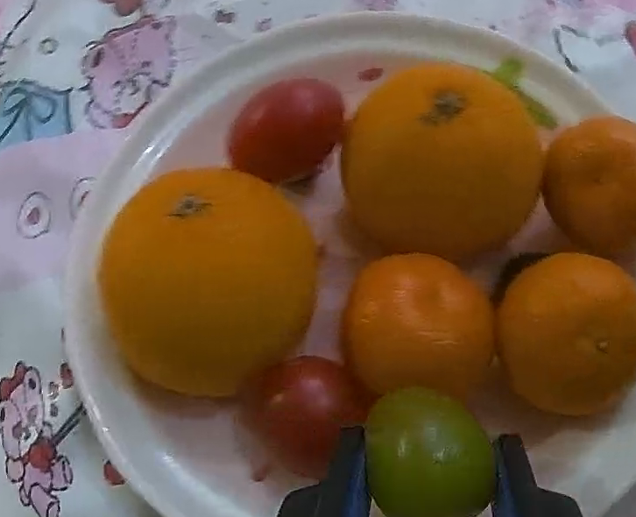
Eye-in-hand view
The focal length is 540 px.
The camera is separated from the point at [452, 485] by 97 millimeters.
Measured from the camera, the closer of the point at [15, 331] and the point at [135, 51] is the point at [15, 331].
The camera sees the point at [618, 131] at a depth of 138 millimeters.
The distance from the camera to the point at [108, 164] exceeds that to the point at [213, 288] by 48 millimeters.
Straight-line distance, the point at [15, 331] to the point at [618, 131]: 203 millimeters.
